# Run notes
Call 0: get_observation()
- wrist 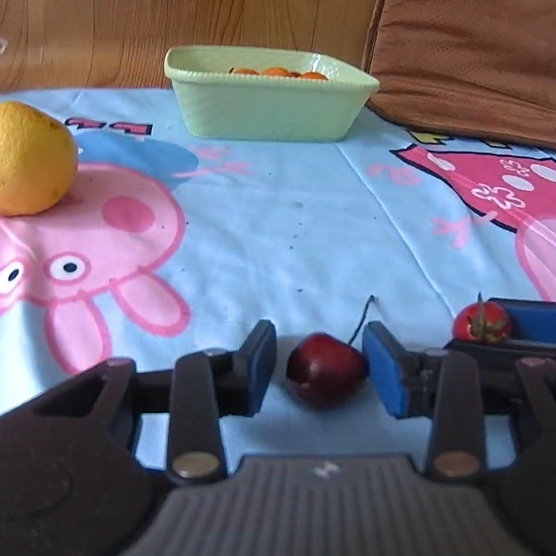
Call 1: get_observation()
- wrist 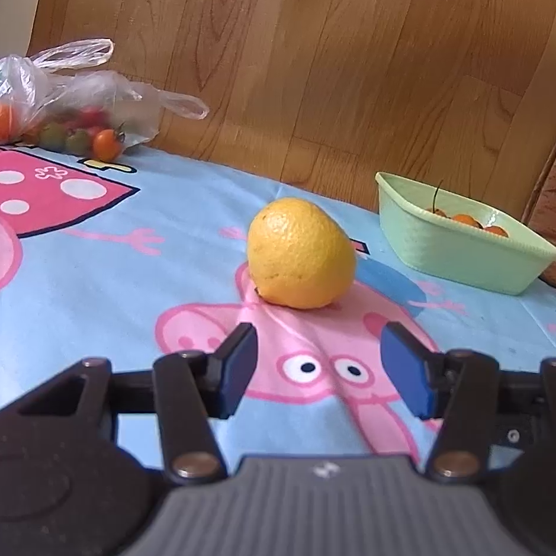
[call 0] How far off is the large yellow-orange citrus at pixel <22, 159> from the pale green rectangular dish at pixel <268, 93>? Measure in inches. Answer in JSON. {"result_in": 7.2}
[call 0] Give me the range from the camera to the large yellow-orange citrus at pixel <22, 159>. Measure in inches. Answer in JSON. {"result_in": 6.9}
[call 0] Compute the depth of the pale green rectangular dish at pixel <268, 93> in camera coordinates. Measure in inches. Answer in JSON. {"result_in": 12.2}
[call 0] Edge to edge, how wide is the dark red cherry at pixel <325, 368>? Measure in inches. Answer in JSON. {"result_in": 1.0}
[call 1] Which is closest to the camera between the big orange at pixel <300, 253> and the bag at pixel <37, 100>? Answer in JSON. {"result": "big orange"}
